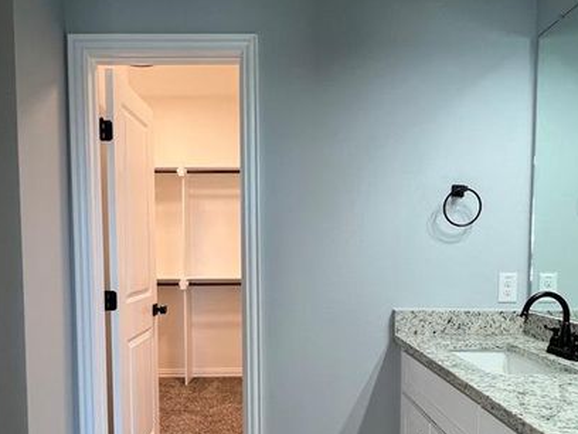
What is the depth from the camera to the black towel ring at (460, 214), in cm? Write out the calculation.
Edges: (462, 183), (462, 229)
Actual size across the view: about 19.0 cm
Apparent size = 229 - 183 = 46 px
Focal length: about 440 px
Distance = focal length * actual size / apparent size = 440 * 19.0 / 46 = 181.7 cm
